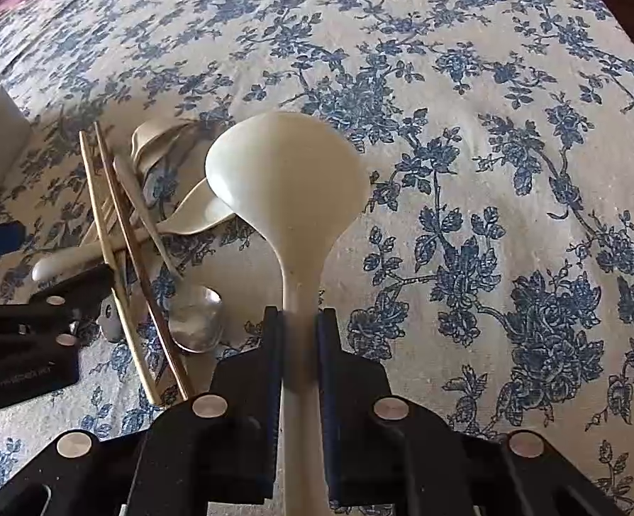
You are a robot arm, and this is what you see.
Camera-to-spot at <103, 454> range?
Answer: Roughly 7.0 cm
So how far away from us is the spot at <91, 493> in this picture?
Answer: Roughly 6.1 cm
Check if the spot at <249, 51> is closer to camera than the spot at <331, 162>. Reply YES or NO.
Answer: NO
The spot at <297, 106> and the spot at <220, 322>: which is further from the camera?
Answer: The spot at <297, 106>
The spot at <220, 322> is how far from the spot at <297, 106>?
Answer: Roughly 15.0 cm
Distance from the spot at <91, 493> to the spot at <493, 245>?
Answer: Roughly 18.8 cm
